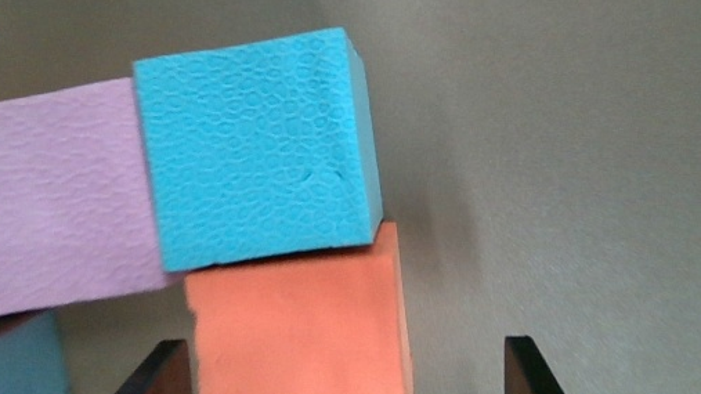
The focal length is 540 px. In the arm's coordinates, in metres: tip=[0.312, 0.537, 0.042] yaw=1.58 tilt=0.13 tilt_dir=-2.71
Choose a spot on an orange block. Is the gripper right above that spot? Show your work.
Orange block: pixel (304, 357)
Spot straight below the gripper: (348, 346)
Offset right in the image ≈ -0.010 m
Offset up in the image ≈ 0.004 m
Image right, in the arm's axes = (cos(yaw), sin(yaw)) = (cos(1.58), sin(1.58)) = (-0.009, 1.000)
Image up, in the arm's axes = (-sin(yaw), cos(yaw)) = (-1.000, -0.009)
Move = offset right × image right + offset up × image up = -0.010 × (-0.009, 1.000) + 0.004 × (-1.000, -0.009) = (-0.004, -0.010) m
Target = tip + move = (0.312, 0.537) + (-0.004, -0.010) = (0.308, 0.527) m
Distance to move = √((-0.004)² + (-0.010)²) = 0.011 m
Lined up (within 0.02 m)? 0.011 < 0.02, so yes
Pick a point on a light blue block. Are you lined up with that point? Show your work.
Light blue block: pixel (259, 136)
Spot straight below the gripper: (348, 346)
Offset right in the image ≈ -0.020 m
Offset up in the image ≈ 0.064 m
Image right, in the arm's axes = (cos(yaw), sin(yaw)) = (cos(1.58), sin(1.58)) = (-0.009, 1.000)
Image up, in the arm's axes = (-sin(yaw), cos(yaw)) = (-1.000, -0.009)
Move = offset right × image right + offset up × image up = -0.020 × (-0.009, 1.000) + 0.064 × (-1.000, -0.009) = (-0.064, -0.021) m
Target = tip + move = (0.312, 0.537) + (-0.064, -0.021) = (0.248, 0.516) m
Distance to move = √((-0.064)² + (-0.021)²) = 0.067 m
Lined up (within 0.02 m)? 0.067 ≥ 0.02, so no
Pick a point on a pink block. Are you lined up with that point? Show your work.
Pink block: pixel (50, 226)
Spot straight below the gripper: (348, 346)
Offset right in the image ≈ -0.079 m
Offset up in the image ≈ 0.041 m
Image right, in the arm's axes = (cos(yaw), sin(yaw)) = (cos(1.58), sin(1.58)) = (-0.009, 1.000)
Image up, in the arm's axes = (-sin(yaw), cos(yaw)) = (-1.000, -0.009)
Move = offset right × image right + offset up × image up = -0.079 × (-0.009, 1.000) + 0.041 × (-1.000, -0.009) = (-0.040, -0.079) m
Target = tip + move = (0.312, 0.537) + (-0.040, -0.079) = (0.272, 0.458) m
Distance to move = √((-0.040)² + (-0.079)²) = 0.089 m
Lined up (within 0.02 m)? 0.089 ≥ 0.02, so no
